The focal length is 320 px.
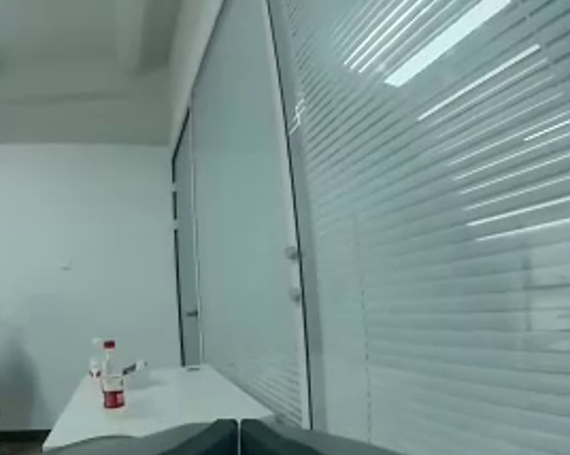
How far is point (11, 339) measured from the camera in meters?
1.87

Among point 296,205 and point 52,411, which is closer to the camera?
point 296,205

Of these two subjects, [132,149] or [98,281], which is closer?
[98,281]

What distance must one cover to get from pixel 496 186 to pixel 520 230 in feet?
0.20

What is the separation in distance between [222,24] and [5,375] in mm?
2836

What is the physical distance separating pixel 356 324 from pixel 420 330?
145 mm

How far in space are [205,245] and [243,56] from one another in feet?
2.89

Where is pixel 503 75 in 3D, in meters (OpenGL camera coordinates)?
(0.266, 0.186, -0.346)

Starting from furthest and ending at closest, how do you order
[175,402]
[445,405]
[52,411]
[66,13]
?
[66,13]
[52,411]
[175,402]
[445,405]

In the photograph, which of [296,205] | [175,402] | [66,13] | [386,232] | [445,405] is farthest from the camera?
[66,13]

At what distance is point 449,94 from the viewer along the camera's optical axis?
0.42 m

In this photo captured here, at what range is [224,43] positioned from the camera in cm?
132.0

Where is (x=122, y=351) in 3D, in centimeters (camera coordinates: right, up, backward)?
(-129.2, -99.3, -223.9)

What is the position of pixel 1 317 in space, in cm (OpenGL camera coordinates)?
(-220.4, -67.3, -186.5)

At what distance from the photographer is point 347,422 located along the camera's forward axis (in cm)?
57.6

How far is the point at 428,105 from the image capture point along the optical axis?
0.45 metres

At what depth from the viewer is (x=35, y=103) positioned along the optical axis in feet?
7.75

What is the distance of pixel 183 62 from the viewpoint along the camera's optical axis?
216.3 centimetres

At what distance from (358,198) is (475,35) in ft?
1.05

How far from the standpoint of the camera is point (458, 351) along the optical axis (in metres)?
0.40

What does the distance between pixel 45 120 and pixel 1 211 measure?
926 millimetres

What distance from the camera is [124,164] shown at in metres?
2.60

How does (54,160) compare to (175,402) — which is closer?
(175,402)
